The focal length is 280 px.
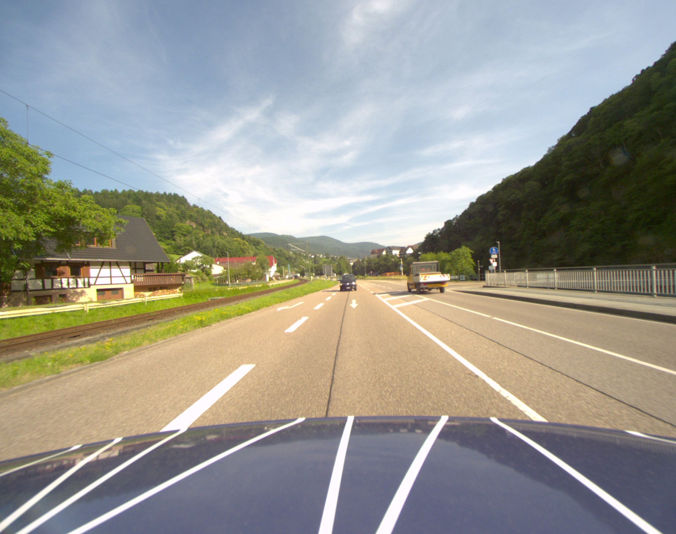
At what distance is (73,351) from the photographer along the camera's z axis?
6.92 m

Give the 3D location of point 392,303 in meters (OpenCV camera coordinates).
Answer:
(3.21, 2.10, 15.94)

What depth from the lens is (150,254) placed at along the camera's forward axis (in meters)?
31.3

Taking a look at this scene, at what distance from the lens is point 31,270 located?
73.2ft

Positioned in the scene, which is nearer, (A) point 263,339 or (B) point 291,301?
(A) point 263,339

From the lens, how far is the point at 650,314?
7.45 metres

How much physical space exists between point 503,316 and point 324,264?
60.4m

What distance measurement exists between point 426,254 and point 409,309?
63734mm

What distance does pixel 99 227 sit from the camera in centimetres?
1949

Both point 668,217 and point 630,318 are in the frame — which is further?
point 668,217

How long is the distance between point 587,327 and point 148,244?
37.9 meters

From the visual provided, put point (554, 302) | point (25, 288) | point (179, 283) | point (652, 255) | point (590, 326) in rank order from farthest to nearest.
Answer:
1. point (652, 255)
2. point (179, 283)
3. point (25, 288)
4. point (554, 302)
5. point (590, 326)

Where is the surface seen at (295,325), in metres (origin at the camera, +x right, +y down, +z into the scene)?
(-1.48, 2.10, 9.90)

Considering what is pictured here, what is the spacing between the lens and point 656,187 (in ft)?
227

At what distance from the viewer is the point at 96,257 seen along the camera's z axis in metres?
26.9

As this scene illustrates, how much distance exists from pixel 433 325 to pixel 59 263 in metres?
31.7

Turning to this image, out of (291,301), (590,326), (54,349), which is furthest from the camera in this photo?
(291,301)

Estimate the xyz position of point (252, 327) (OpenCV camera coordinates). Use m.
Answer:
(-3.01, 2.16, 10.04)

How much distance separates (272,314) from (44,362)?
26.0 feet

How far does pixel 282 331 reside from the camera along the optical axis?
28.9ft

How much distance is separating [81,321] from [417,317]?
16.0 m

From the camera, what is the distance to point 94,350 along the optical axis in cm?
740
